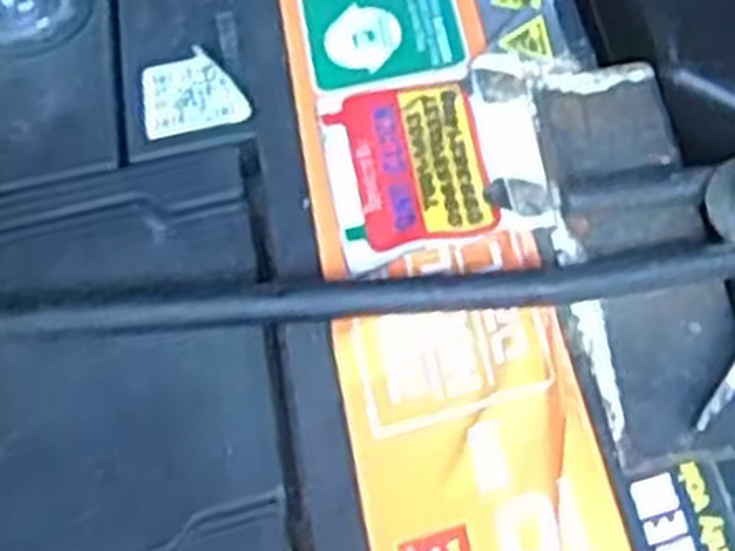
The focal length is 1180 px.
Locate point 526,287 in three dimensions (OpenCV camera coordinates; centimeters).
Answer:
(3.2, 0.3, 23.9)

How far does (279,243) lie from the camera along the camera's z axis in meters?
0.264

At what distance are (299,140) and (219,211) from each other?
0.078ft

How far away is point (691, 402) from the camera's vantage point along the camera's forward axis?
22.5 cm

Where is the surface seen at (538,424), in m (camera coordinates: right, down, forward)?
(0.033, 0.029, 0.229)

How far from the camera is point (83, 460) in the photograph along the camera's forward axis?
0.245 m

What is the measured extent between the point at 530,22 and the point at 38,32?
0.381 feet

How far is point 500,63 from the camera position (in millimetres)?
278

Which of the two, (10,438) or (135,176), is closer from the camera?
(10,438)

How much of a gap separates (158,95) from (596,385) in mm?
126

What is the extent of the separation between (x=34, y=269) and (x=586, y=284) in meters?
0.116

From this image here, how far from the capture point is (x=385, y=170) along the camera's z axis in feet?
0.882

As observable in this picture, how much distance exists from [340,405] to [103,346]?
0.159ft

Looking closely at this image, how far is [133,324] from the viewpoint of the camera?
0.251 metres

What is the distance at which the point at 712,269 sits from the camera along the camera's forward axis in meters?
0.235

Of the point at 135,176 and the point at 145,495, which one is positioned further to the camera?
the point at 135,176

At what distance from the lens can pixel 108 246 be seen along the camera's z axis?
27.2 cm

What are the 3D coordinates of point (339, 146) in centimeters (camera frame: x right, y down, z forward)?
(-0.6, -2.9, 27.4)

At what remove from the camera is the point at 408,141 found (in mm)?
271

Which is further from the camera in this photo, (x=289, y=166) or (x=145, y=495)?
(x=289, y=166)

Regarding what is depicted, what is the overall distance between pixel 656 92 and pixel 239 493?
125 mm
